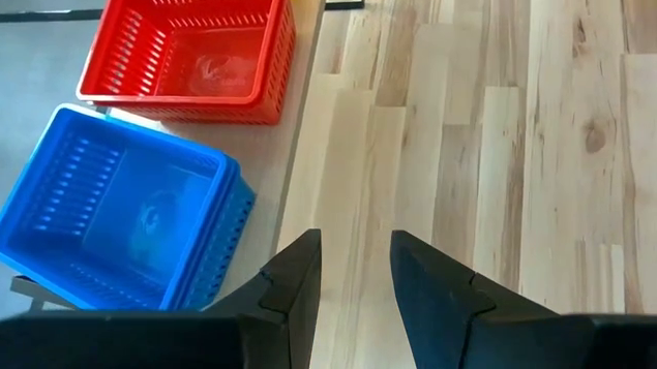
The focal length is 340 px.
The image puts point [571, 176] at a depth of 34.4cm.
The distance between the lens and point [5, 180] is 181.5cm.
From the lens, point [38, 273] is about 21.0cm away.
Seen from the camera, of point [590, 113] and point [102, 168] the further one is point [590, 113].
